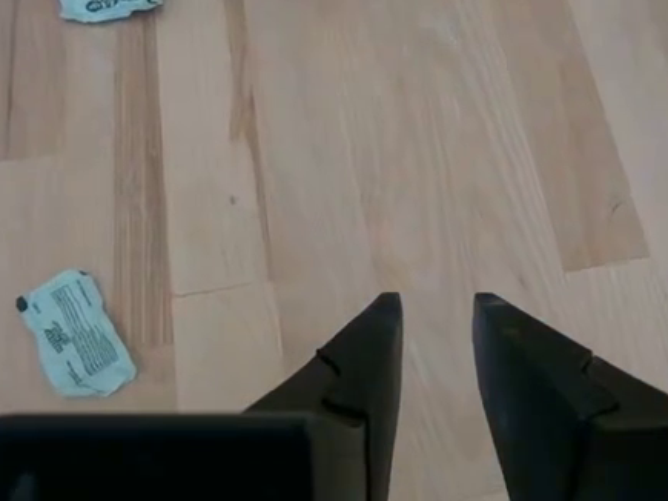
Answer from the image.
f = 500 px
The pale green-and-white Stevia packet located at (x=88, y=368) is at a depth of 0.213 metres.
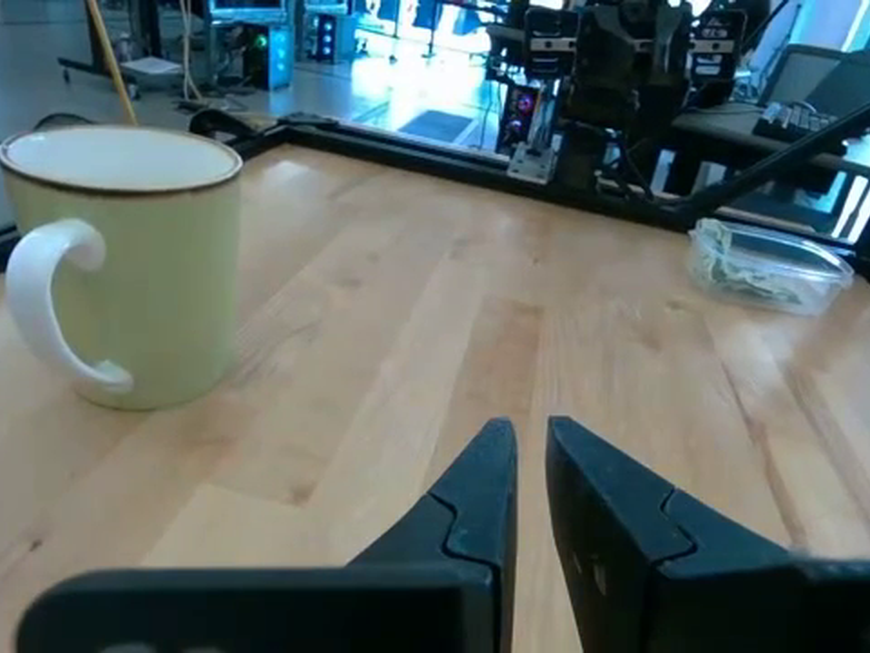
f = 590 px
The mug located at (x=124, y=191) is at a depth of 0.235 metres.
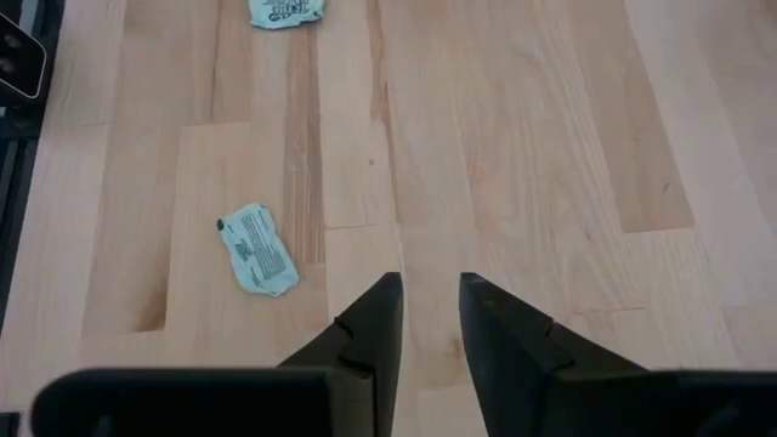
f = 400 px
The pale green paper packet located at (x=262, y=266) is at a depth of 0.232 metres.
